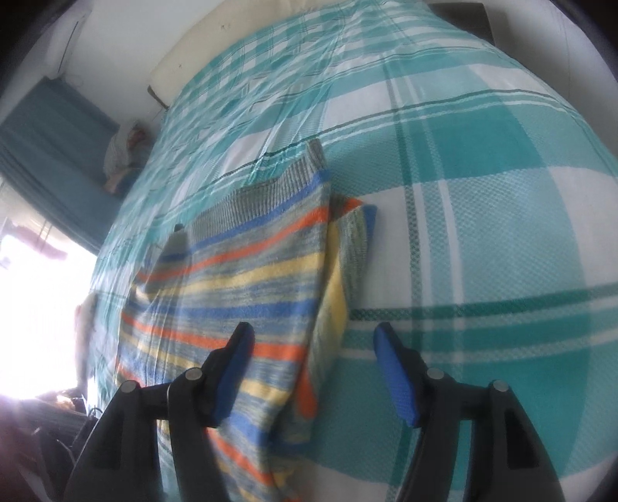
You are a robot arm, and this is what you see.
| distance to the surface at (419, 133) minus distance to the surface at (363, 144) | -2.6cm |
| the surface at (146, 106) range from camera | 132.8cm |
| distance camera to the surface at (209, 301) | 20.0cm |
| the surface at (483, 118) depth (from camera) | 11.9cm |
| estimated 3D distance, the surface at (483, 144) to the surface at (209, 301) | 25.5cm |
